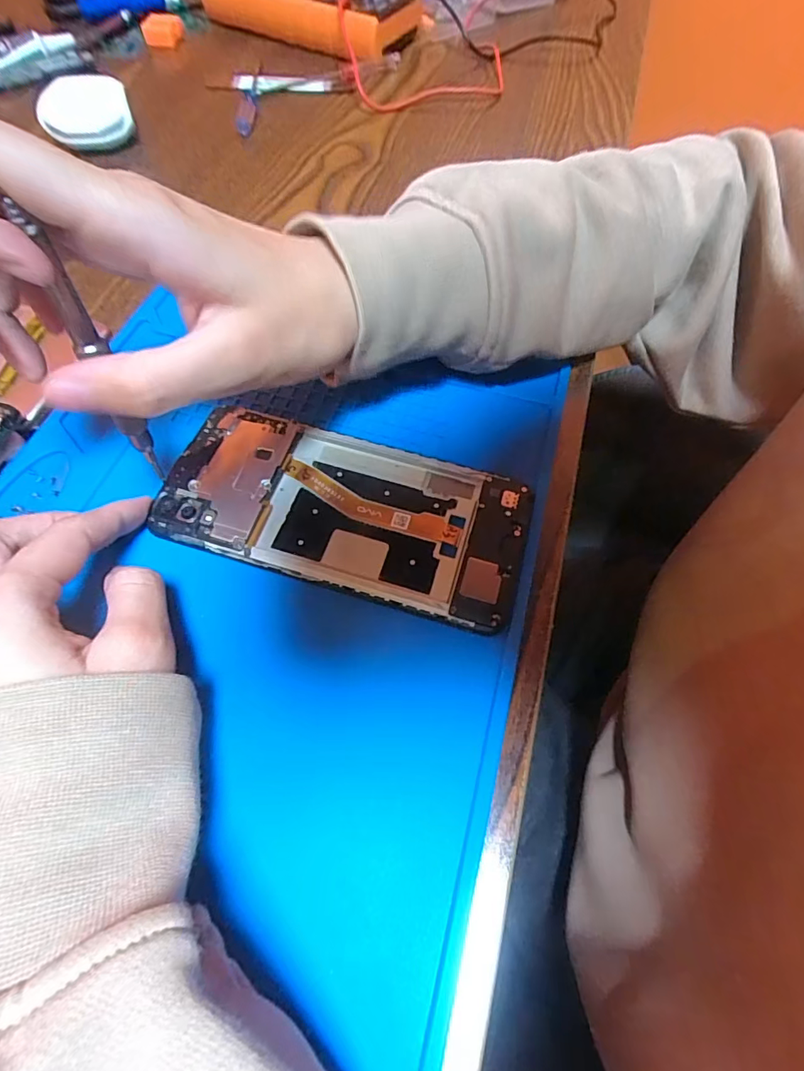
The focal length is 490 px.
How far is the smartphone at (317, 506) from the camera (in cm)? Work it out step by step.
Edge pixels: (176, 460), (523, 563)
Actual span across the view ~ 15.1 cm
Span in pixels = sqrt((523 - 176)**2 + (563 - 460)**2) = 362 px
Distance = focal length * actual span / span in pixels = 490 * 15.1 / 362 = 20.4 cm
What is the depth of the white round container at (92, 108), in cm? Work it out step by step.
Edge pixels: (35, 115), (133, 116)
Actual span across the view ~ 6.8 cm
Span in pixels = sqrt((133 - 35)**2 + (116 - 115)**2) = 98 px
Distance = focal length * actual span / span in pixels = 490 * 6.8 / 98 = 34.0 cm
